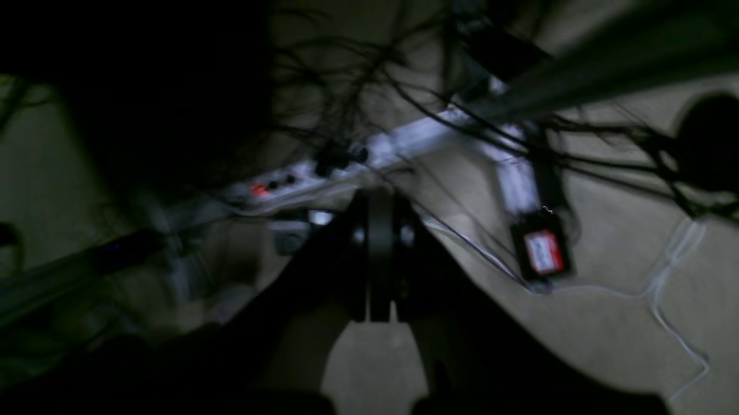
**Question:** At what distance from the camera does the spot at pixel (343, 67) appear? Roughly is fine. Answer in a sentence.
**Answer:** The distance from the camera to the spot at pixel (343, 67) is 327 millimeters.

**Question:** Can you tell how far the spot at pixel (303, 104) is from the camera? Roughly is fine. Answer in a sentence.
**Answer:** The spot at pixel (303, 104) is at a depth of 339 millimeters.

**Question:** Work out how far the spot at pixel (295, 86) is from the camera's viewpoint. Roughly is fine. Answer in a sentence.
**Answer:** From the lens, the spot at pixel (295, 86) is about 336 millimeters away.

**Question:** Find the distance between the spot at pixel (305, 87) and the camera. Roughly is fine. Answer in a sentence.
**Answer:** From the viewpoint of this photo, the spot at pixel (305, 87) is 335 millimeters away.

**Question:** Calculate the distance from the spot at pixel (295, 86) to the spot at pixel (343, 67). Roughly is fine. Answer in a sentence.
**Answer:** As the crow flies, the spot at pixel (295, 86) to the spot at pixel (343, 67) is 55 millimeters.

